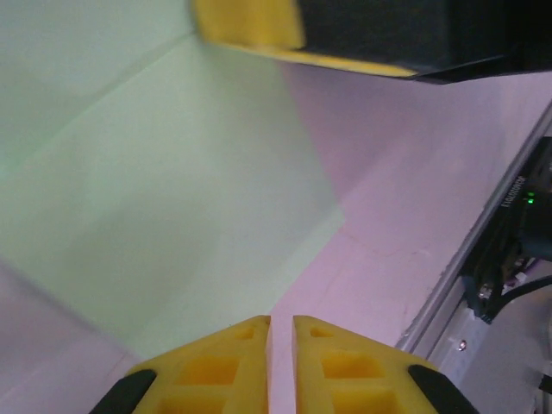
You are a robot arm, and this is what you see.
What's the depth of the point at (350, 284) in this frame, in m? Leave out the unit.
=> 0.176
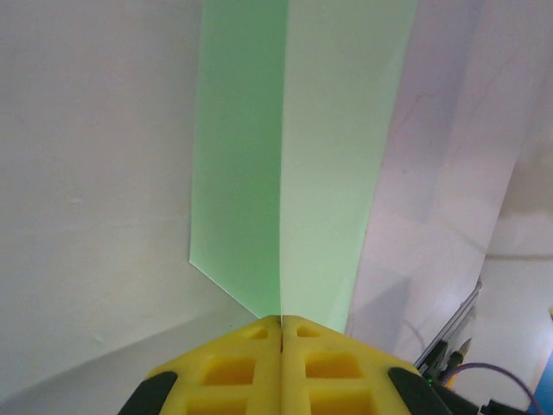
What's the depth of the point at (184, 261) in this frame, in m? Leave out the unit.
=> 0.096
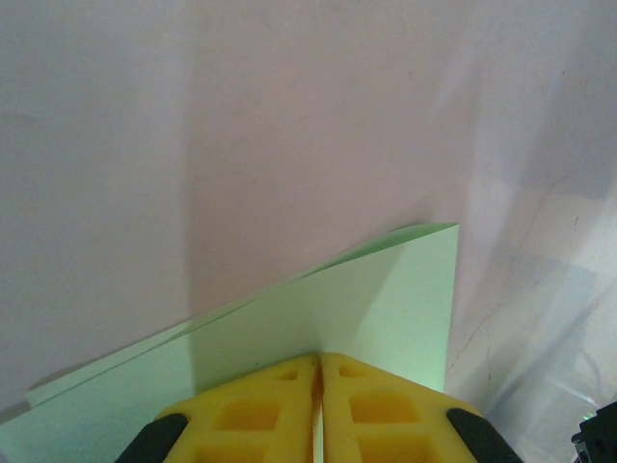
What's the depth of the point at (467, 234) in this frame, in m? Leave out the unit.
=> 0.117
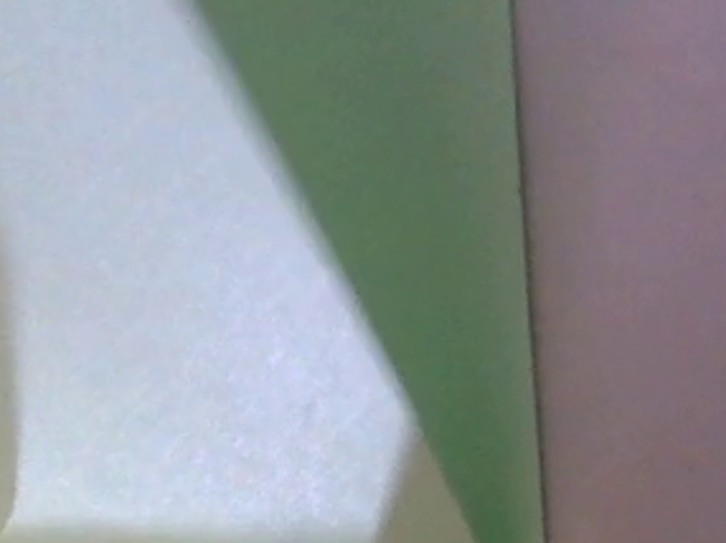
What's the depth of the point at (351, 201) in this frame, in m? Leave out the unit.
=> 0.067
